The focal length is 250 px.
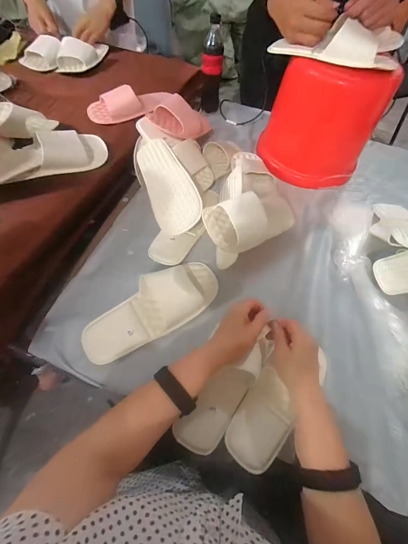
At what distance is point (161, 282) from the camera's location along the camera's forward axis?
460 millimetres

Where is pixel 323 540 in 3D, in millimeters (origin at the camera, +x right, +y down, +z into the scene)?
(137, 308, 288)

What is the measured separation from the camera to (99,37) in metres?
0.83

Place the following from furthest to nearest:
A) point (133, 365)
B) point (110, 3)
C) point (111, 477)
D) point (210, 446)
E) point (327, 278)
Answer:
point (110, 3), point (327, 278), point (133, 365), point (210, 446), point (111, 477)

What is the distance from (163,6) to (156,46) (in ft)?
0.56

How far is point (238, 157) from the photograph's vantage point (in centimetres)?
67.9

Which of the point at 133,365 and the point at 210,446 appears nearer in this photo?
the point at 210,446

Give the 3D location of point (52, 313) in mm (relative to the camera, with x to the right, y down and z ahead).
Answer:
(-281, 77, 469)

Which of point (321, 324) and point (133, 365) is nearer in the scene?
point (133, 365)

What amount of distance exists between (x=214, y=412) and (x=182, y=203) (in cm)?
38.4

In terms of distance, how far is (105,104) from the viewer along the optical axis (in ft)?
2.04

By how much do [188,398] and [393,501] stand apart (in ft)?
1.14

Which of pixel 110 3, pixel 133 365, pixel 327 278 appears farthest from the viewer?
pixel 110 3

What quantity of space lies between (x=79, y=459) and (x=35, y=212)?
41.1 centimetres

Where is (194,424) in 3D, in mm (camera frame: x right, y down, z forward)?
(-14, 236, 391)

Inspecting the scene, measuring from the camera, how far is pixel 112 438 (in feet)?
0.98

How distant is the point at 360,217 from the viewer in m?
0.63

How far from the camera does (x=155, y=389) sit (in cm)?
34.0

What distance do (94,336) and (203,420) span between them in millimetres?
234

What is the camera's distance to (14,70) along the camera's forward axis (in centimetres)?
69.7

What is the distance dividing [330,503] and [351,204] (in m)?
0.61

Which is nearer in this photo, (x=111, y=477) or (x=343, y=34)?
(x=111, y=477)

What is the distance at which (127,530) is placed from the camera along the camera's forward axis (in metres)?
0.23
